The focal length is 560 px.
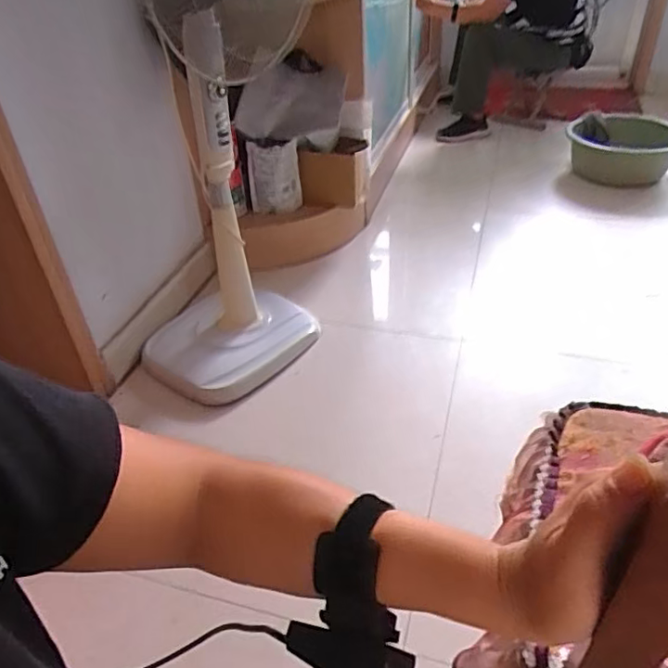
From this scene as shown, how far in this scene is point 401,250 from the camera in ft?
6.03

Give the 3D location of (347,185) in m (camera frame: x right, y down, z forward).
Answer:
(0.039, -0.435, 1.644)

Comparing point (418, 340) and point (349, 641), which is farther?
point (418, 340)

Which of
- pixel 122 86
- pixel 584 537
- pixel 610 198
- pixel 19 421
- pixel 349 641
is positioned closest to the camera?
pixel 584 537

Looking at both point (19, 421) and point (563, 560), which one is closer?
point (563, 560)

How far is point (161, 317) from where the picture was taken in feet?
4.47

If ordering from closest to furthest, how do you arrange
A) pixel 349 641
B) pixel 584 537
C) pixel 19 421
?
pixel 584 537
pixel 19 421
pixel 349 641

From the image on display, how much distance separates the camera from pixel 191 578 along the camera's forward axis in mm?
971

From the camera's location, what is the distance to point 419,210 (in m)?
2.06

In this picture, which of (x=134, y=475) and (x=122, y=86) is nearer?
(x=134, y=475)

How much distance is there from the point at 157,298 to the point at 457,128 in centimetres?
159.9

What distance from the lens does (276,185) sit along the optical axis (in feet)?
5.21

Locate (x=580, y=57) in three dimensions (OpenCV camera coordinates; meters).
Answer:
(1.005, -1.130, 2.296)

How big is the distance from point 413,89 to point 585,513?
224.8cm

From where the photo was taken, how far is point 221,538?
1.078 ft

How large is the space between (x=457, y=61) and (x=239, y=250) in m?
1.65

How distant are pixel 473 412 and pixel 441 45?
1799mm

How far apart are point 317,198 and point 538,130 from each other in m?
1.13

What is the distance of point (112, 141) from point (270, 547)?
1150 mm

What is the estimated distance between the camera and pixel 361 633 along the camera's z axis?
0.31m

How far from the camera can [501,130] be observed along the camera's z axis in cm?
236.9

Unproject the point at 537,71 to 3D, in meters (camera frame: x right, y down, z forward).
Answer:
(0.846, -1.089, 2.339)

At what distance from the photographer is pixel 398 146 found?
196.7 centimetres
